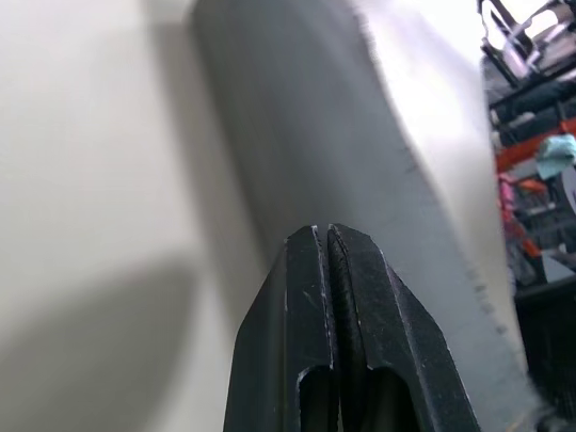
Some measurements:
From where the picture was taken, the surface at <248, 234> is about 12.9 cm away.
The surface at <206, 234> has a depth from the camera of 11.9 cm.
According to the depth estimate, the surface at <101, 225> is 10.0 cm from the camera.
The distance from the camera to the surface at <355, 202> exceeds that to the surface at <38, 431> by 3.8 cm.
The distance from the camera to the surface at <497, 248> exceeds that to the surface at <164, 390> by 16.3 cm.
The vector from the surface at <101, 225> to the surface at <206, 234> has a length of 2.9 cm.
